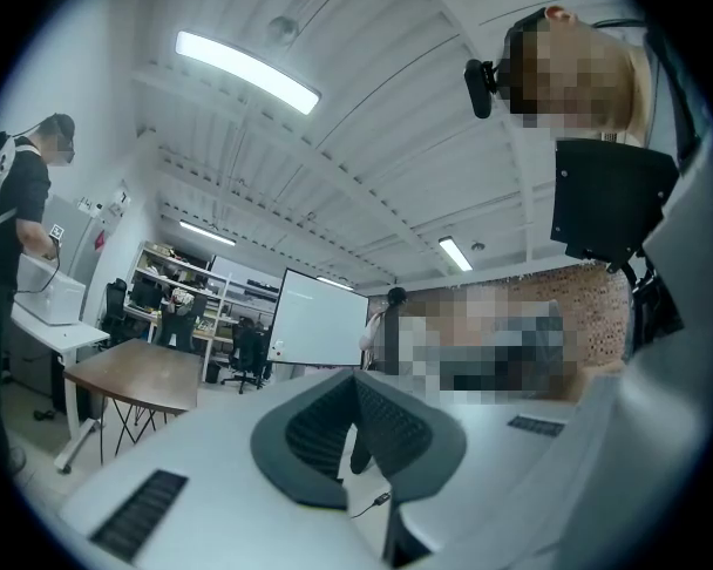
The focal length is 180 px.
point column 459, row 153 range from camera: 5 feet
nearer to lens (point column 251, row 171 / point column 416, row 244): point column 251, row 171
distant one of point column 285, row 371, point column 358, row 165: point column 285, row 371
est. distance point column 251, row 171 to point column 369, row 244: 9 feet
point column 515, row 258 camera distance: 11 feet
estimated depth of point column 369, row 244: 14 feet
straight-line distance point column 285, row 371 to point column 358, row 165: 11 feet
